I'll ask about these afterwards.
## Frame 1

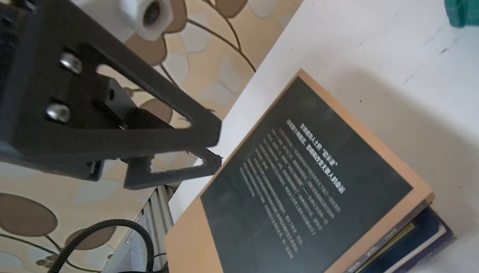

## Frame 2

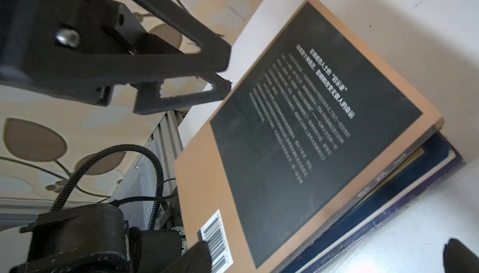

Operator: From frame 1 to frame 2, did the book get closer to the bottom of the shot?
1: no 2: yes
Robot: 1
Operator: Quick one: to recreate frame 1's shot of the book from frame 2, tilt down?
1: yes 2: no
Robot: 2
